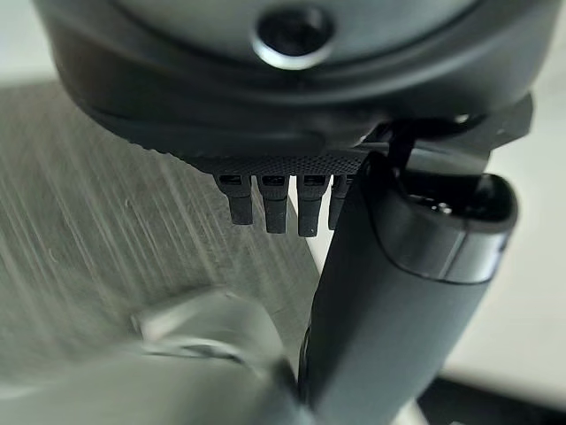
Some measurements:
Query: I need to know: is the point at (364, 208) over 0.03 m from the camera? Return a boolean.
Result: True
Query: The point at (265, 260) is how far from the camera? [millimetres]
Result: Roughly 685 mm
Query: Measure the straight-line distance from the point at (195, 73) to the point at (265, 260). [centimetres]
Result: Roughly 65.0 cm
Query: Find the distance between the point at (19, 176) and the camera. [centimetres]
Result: Roughly 52.9 cm
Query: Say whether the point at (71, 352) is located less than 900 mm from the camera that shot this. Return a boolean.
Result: True
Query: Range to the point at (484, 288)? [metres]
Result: Roughly 0.065 m
